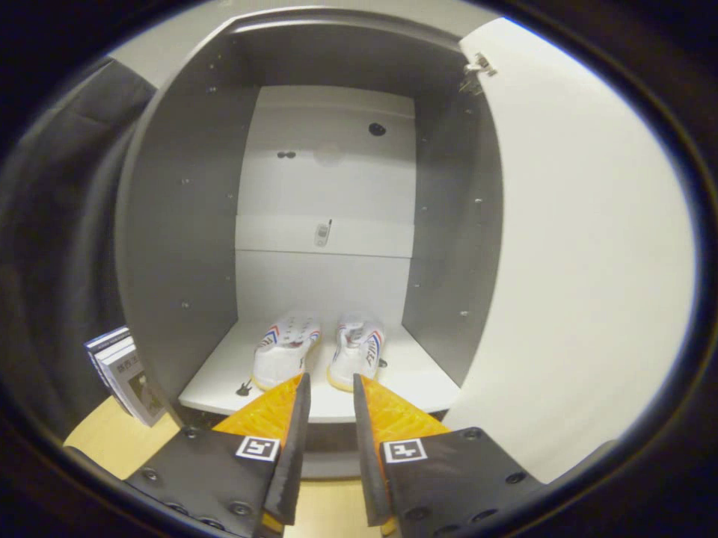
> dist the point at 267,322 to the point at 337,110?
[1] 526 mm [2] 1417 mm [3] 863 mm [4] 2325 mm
[1] 526 mm
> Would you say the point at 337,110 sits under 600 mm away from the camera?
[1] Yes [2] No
[1] Yes
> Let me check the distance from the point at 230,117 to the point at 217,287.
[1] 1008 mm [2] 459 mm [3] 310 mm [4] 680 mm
[3] 310 mm
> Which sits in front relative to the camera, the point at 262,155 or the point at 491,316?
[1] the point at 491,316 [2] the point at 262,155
[1] the point at 491,316
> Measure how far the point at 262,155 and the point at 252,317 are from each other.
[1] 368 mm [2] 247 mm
[1] 368 mm
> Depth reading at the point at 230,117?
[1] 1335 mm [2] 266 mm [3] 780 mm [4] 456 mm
[2] 266 mm
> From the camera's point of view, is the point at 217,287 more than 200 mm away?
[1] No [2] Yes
[2] Yes
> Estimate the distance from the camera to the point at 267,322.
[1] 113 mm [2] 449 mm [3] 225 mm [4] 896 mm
[2] 449 mm
